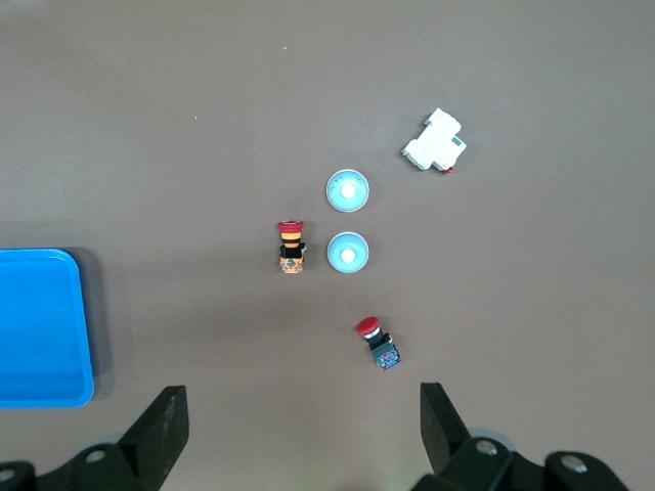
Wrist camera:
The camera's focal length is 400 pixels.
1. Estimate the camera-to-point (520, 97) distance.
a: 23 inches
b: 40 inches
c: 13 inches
a
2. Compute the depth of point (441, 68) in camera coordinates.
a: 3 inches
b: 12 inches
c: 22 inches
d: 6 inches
c
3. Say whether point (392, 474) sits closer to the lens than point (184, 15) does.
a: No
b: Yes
a
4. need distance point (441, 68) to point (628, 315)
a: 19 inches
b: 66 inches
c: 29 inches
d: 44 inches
a
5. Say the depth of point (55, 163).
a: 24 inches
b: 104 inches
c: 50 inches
a
